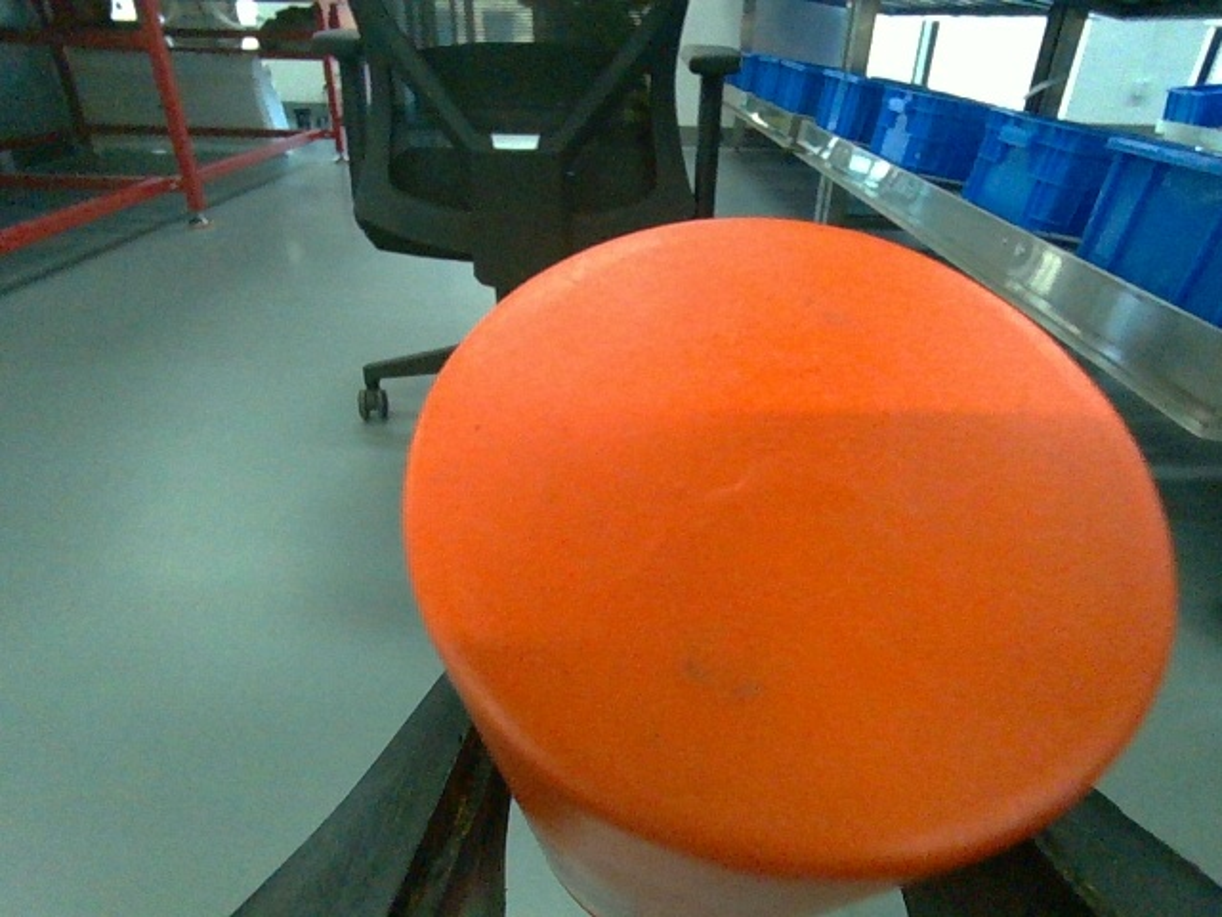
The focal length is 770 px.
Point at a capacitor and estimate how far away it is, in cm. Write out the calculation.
Location: (783, 537)
Edges: (640, 231), (937, 874)
Apparent size = sqrt((937 - 640)^2 + (874 - 231)^2) = 708 px
Actual size ≈ 6.1 cm
Distance = focal length * actual size / apparent size = 770 * 6.1 / 708 = 6.6 cm
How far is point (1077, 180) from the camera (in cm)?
117.7
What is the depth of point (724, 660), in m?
0.063
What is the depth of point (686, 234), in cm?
7.6
